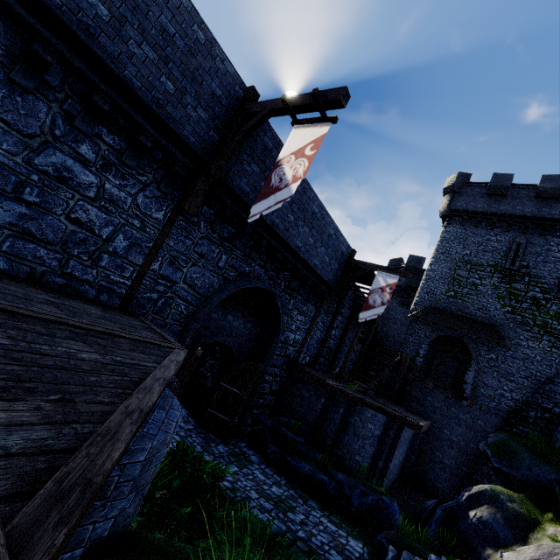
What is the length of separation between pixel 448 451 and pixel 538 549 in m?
12.6

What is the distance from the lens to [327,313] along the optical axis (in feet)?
49.4

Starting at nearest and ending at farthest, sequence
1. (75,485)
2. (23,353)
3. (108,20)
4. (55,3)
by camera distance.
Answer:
(75,485), (23,353), (55,3), (108,20)

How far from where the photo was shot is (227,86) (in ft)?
24.3

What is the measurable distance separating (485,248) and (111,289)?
2493 centimetres

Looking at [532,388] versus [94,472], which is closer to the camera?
[94,472]

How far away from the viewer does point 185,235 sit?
26.8ft

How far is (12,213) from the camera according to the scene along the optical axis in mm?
5289

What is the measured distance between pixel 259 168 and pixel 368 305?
27.8 feet

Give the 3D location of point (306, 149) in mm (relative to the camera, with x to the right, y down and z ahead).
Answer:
(615, -3017, 6457)

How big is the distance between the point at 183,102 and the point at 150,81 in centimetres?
79

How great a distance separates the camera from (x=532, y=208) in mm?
20625

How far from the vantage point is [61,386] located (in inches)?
103

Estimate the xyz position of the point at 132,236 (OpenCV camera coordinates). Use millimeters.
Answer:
(-3704, -1088, 7035)

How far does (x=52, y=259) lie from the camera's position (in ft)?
19.4

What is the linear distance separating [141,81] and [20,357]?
19.2ft

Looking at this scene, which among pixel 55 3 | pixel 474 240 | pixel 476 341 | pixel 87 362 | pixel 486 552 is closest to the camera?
pixel 87 362

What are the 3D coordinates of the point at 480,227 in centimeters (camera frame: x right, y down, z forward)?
(1600, -422, 2231)

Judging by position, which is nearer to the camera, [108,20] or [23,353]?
[23,353]

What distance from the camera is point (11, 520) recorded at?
4.31 feet

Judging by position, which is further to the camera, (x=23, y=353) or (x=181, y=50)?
(x=181, y=50)

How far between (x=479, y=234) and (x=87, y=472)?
2701cm

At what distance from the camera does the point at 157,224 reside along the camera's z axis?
7445mm
